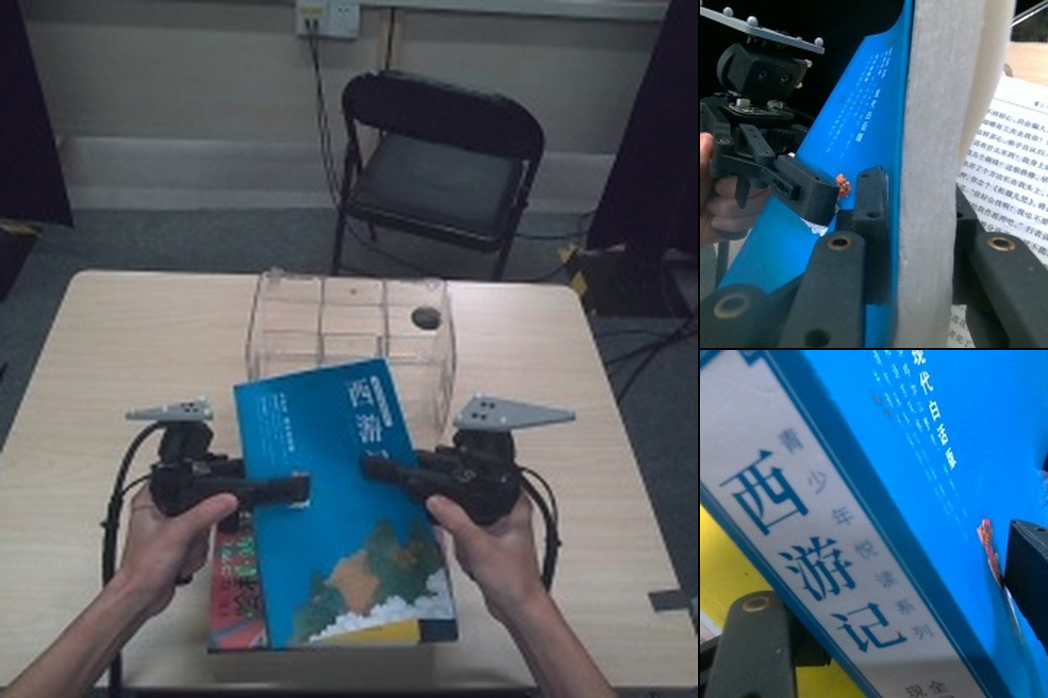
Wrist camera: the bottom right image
Question: Could you tell me how far apart the spot at x=742, y=609 and the spot at x=1022, y=458 really are?
A: 17 millimetres
B: 32 millimetres
C: 104 millimetres
D: 57 millimetres
Answer: C: 104 millimetres

Question: If I'm looking through this camera, how far away is the spot at x=1022, y=458?
A: 76 millimetres
B: 170 millimetres
C: 114 millimetres
D: 51 millimetres
Answer: C: 114 millimetres

Question: Need the camera-distance difference: the spot at x=1041, y=462 minus the spot at x=742, y=609.
A: 59 millimetres
B: 125 millimetres
C: 264 millimetres
D: 28 millimetres
Answer: A: 59 millimetres

Question: Where along the depth axis is the spot at x=774, y=606, counting from the camera?
A: 72 millimetres
B: 21 millimetres
C: 132 millimetres
D: 39 millimetres
Answer: A: 72 millimetres

Question: How far is the spot at x=774, y=606 from the spot at x=1040, y=545?
A: 144 millimetres
B: 66 millimetres
Answer: B: 66 millimetres

